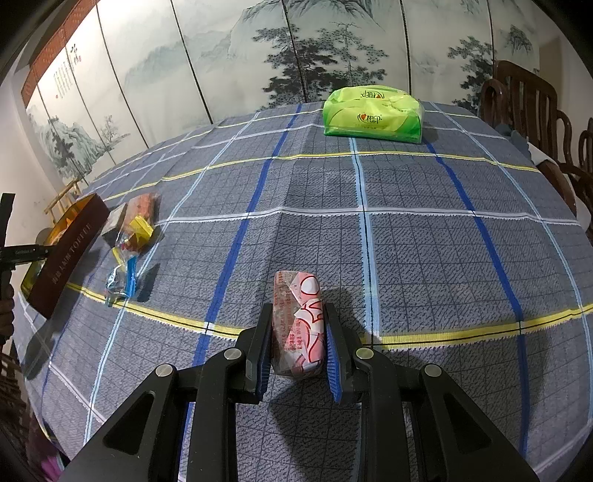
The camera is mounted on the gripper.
Do you know how wide the pink-and-white snack packet @ (297, 313) is? I need it in cm.
Answer:
2.3 centimeters
Tell me the distance from the viewpoint to the pink-and-white snack packet @ (297, 313). I need it in cm.
Answer:
9.9 centimeters
